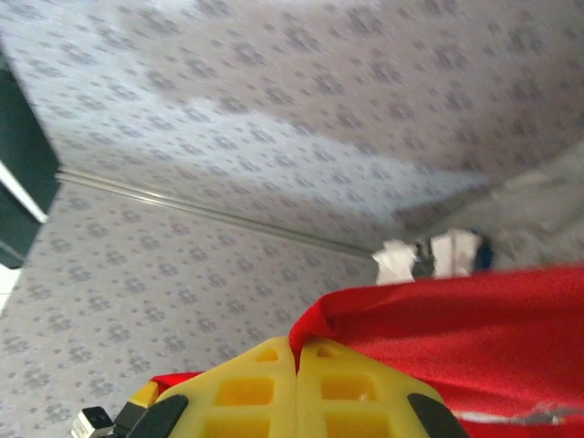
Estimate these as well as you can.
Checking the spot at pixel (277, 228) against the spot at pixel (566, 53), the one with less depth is the spot at pixel (566, 53).
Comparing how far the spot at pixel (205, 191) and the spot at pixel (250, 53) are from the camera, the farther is the spot at pixel (205, 191).
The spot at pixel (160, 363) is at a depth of 33 inches.
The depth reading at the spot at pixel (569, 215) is 22 inches.
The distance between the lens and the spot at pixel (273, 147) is 28 inches.
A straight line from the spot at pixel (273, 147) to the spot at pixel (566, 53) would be 19 inches long.
